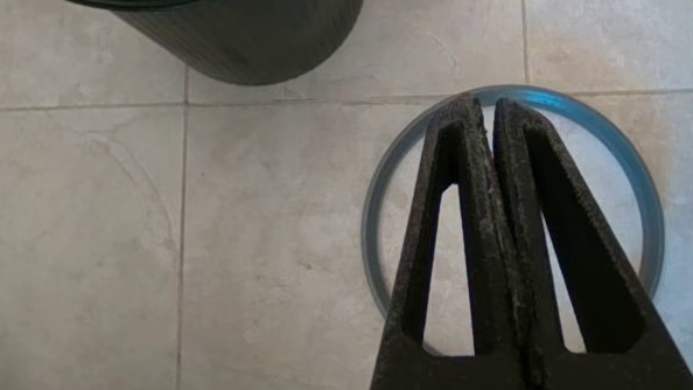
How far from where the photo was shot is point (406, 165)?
0.652 metres

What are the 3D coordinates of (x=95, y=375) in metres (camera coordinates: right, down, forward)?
(-0.212, 0.153, 0.665)

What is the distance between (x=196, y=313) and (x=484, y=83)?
322mm

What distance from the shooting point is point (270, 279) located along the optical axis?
658mm

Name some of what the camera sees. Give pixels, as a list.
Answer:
- rim ring [639,194]

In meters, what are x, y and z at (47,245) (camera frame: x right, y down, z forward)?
(-0.260, 0.043, 0.684)

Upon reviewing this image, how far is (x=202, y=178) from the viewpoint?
67.6 centimetres

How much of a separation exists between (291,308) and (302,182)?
110mm

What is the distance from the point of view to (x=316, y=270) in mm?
654

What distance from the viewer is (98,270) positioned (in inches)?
26.62

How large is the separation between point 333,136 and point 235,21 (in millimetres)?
215

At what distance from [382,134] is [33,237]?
32.0 cm

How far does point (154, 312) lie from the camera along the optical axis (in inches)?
26.22

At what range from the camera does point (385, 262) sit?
2.123 feet

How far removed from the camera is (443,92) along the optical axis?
2.164 feet
